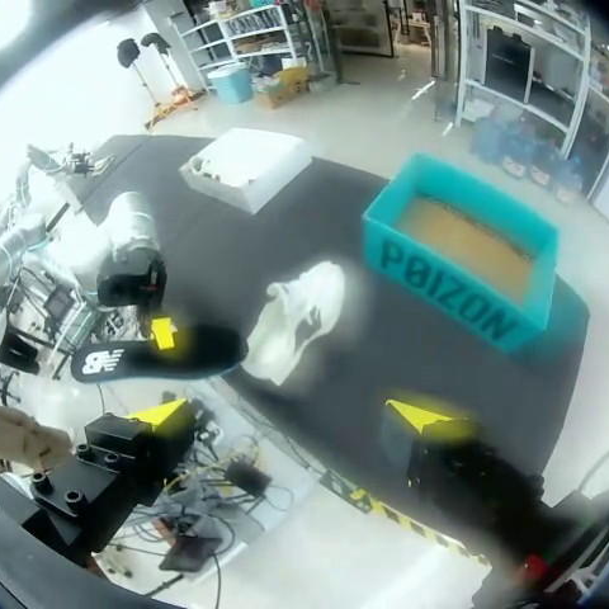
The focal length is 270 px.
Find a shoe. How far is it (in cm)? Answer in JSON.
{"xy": [303, 311], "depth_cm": 49.2}
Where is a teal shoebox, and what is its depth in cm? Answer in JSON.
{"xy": [509, 324], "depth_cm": 36.6}
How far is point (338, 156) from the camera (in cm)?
193.5
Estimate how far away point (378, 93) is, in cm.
235.7
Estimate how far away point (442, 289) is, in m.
0.460
